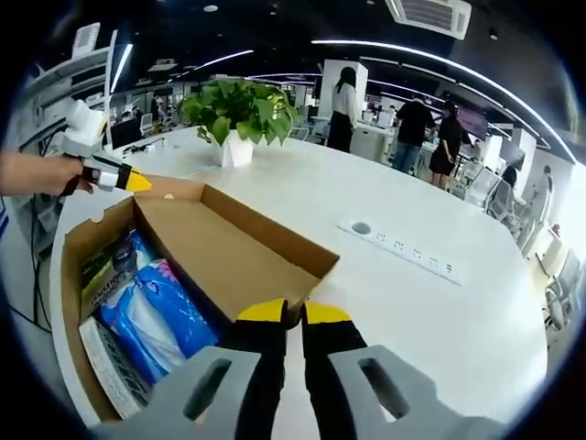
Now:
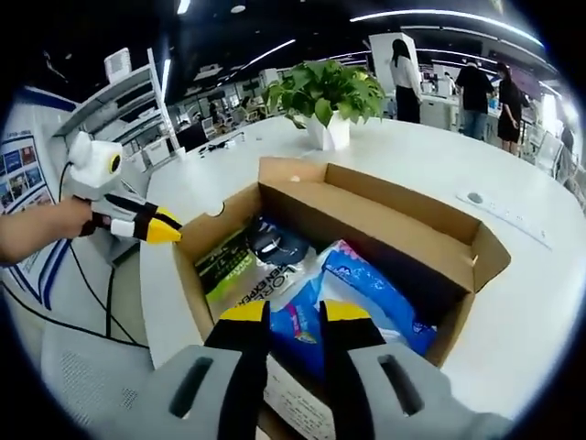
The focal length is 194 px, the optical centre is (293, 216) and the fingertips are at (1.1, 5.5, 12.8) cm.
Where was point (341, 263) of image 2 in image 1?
[151, 278]
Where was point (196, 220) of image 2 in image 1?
[82, 224]
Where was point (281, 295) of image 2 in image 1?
[112, 296]
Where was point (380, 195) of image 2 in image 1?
[241, 220]
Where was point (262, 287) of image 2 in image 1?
[107, 288]
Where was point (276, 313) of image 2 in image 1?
[110, 308]
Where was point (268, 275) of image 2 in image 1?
[112, 279]
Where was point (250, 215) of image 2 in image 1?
[123, 226]
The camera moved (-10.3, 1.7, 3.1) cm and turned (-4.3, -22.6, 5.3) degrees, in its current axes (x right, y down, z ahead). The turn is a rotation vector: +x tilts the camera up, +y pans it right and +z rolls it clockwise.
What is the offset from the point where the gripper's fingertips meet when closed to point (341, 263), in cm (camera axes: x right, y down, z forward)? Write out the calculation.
Match in image 1: (151, 278)
Lens distortion: too large to triangulate
Depth ≈ 14.8 cm
Right of the camera ≈ 3.8 cm
Down from the camera ≈ 3.7 cm
Offset = (right, down, depth) − fingertips = (3.8, 3.7, 14.8) − (1.1, 5.5, 12.8) = (2.7, -1.8, 2.0) cm
Between the fingers? no
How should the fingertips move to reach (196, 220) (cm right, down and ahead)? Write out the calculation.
Match in image 1: (82, 224)
Lens distortion: too large to triangulate
Depth ≈ 24.0 cm
Right of the camera ≈ -13.1 cm
Down from the camera ≈ 0.5 cm
Offset = (right, down, depth) − fingertips = (-13.1, 0.5, 24.0) − (1.1, 5.5, 12.8) = (-14.2, -5.0, 11.2) cm
Between the fingers? no
